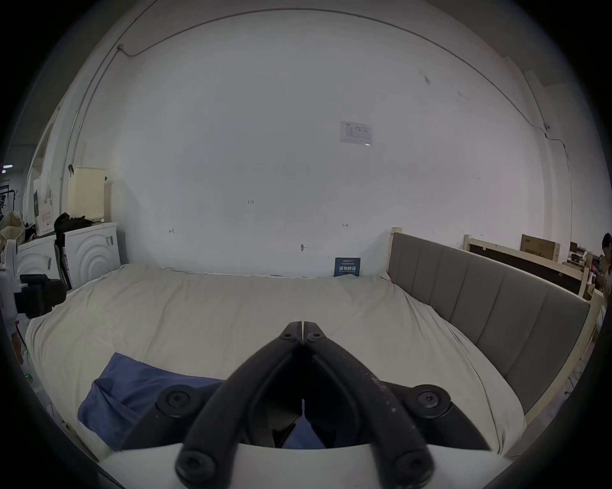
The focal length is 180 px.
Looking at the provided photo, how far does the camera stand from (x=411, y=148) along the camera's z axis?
3.472 feet

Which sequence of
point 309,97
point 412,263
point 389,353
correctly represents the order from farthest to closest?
point 309,97 → point 412,263 → point 389,353

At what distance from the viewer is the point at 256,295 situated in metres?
0.826

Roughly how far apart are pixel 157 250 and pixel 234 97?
1.282 metres

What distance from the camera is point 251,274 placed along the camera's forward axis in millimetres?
1169

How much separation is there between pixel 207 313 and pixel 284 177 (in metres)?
0.869

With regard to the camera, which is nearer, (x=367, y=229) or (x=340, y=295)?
(x=340, y=295)

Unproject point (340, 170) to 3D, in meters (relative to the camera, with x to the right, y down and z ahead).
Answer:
(0.221, -0.478, 1.078)

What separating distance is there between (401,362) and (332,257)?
82.6 centimetres

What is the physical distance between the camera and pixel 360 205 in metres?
1.123

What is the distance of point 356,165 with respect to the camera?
3.528ft

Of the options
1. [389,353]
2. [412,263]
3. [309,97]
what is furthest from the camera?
[309,97]

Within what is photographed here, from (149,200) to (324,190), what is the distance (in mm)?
1339

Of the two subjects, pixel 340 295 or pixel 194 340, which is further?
pixel 340 295

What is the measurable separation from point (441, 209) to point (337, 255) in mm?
926

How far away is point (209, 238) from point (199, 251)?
0.126 meters

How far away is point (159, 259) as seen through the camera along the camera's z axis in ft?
3.680

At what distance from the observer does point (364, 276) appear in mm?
1135

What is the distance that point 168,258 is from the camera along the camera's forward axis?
1122 millimetres

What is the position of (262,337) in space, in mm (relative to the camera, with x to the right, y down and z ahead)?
(-141, 298, 521)

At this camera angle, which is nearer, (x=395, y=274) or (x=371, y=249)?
(x=395, y=274)

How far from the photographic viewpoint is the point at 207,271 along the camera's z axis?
1149mm

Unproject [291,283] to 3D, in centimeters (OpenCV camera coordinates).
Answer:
(-8.2, 21.8, 101.3)
